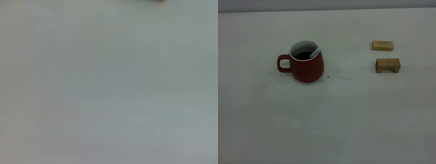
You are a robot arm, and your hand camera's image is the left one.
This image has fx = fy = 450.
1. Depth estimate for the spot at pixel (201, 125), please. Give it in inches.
19.4 inches
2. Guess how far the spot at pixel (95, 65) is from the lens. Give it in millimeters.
534 millimeters
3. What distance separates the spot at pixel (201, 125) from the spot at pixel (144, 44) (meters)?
0.120 meters
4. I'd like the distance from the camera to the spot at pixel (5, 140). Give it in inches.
20.0 inches
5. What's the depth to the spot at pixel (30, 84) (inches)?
21.0 inches
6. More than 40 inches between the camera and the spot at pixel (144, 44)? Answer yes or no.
No
